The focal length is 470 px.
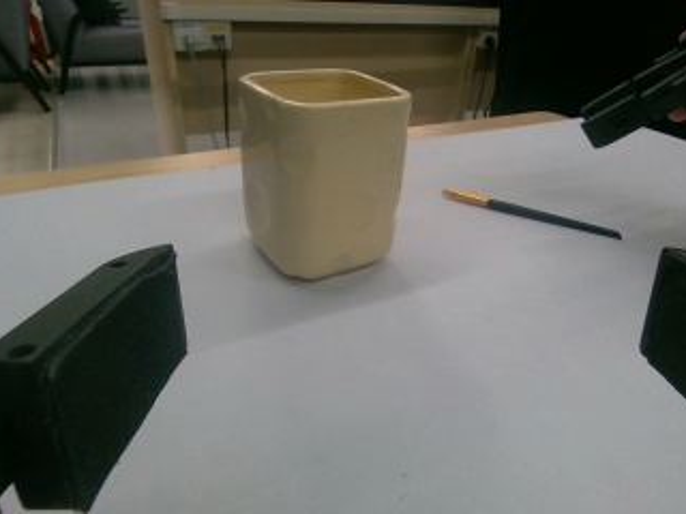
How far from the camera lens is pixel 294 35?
1.581 m

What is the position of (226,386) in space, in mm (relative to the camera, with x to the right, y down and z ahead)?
(-56, 62, 227)

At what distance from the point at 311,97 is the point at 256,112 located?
6.3 cm

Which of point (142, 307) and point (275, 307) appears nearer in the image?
point (142, 307)

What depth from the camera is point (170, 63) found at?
1.473 meters

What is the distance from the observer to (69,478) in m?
0.063

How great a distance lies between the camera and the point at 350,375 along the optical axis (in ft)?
0.771

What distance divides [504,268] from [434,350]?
10.5 centimetres

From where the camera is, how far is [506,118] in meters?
0.730

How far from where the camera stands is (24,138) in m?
2.495

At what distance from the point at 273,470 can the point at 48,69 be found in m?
4.431

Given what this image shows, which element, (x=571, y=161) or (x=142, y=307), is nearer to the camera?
(x=142, y=307)

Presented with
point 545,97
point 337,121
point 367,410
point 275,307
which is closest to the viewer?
point 367,410

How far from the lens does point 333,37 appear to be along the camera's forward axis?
1635 millimetres

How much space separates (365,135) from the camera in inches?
9.89

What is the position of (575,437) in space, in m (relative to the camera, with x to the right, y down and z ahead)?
(0.106, 0.083, 0.207)

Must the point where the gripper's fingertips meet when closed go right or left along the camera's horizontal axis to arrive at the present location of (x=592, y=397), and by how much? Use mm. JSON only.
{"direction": "right", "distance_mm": 111}

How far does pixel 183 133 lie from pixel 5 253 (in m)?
1.388

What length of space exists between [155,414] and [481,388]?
15.5cm

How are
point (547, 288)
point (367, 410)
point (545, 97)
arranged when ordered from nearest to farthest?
point (367, 410)
point (547, 288)
point (545, 97)

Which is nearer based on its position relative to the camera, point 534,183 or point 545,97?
point 534,183

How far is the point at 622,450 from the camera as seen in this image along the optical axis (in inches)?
7.94

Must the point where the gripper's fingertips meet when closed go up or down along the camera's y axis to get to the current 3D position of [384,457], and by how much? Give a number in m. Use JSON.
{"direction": "down", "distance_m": 0.083}

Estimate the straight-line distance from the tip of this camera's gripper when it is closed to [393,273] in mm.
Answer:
205

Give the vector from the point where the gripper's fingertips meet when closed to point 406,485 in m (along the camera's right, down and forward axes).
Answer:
(0.011, 0.090, 0.075)

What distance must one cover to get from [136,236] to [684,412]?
352 mm

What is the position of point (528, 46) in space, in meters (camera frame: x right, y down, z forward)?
(0.596, -0.679, 1.461)
